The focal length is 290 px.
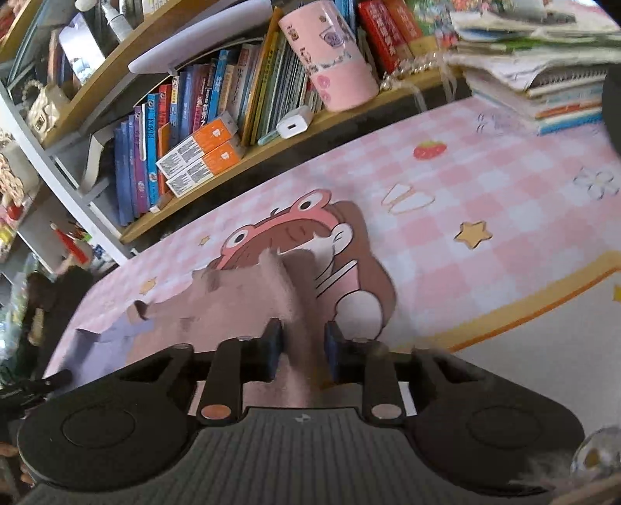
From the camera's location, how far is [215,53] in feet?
1.208

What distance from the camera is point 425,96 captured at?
341mm

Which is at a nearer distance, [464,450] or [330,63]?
[464,450]

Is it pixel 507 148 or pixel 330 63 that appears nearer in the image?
pixel 507 148

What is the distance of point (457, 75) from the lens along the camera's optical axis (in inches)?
12.09

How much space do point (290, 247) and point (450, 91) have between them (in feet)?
1.083

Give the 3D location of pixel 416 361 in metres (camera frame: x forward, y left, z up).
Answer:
(0.078, -0.035, -0.031)

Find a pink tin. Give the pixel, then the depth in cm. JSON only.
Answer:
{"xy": [330, 62], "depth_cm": 31.4}

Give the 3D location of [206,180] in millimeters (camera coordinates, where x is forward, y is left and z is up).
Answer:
(462, 160, 133)

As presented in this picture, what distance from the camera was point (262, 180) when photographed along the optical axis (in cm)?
46.3

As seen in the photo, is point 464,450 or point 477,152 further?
point 477,152

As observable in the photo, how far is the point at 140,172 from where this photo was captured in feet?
1.667

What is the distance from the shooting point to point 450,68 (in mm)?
303

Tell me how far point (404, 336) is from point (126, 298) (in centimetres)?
41.9

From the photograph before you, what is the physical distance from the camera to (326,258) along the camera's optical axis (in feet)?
0.744

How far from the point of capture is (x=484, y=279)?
0.464 feet

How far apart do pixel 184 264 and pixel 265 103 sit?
0.934 ft

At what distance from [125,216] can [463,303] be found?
66.4 centimetres
